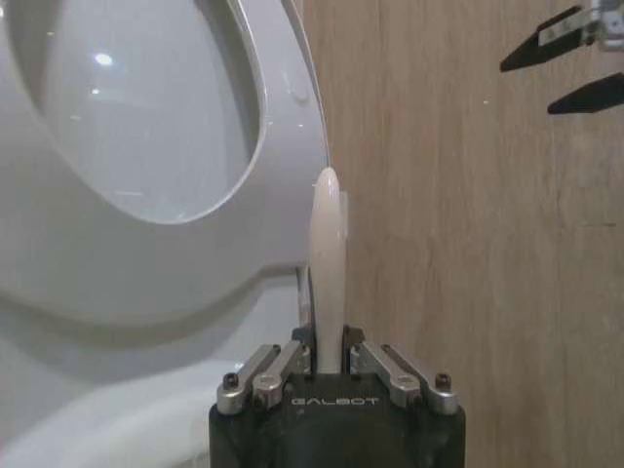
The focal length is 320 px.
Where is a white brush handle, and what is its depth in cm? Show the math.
Pixel: (328, 236)
Opposite edges: (310, 270), (344, 270)
Apparent span = 344 - 310 = 34 px
Actual span ≈ 1.8 cm
Depth = focal length * actual span / apparent span = 320 * 1.8 / 34 = 16.9 cm
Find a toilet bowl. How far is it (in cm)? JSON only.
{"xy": [163, 148], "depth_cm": 33.9}
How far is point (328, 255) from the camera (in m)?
0.168
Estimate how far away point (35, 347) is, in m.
0.217
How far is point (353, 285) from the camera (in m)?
0.747
